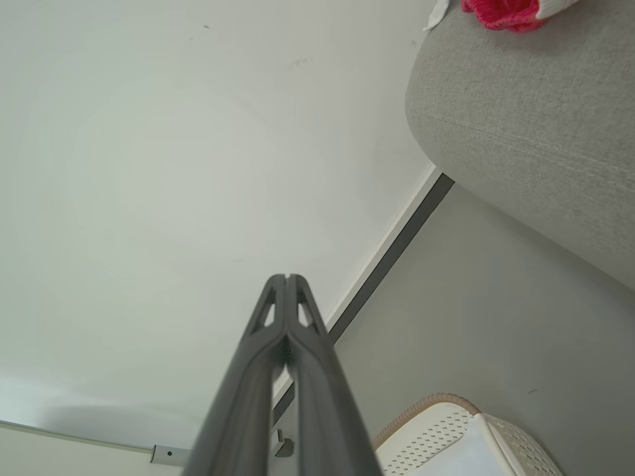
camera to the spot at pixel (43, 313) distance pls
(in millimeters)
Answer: It's roughly 729 mm from the lens.
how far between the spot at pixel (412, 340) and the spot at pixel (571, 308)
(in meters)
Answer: That's roughly 0.307 m.
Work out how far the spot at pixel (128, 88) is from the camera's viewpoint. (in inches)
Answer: It's roughly 22.3 in from the lens.
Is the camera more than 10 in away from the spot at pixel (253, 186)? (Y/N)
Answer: Y
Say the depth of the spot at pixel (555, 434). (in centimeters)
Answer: 41.9 cm.
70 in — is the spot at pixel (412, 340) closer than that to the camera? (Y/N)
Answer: Y
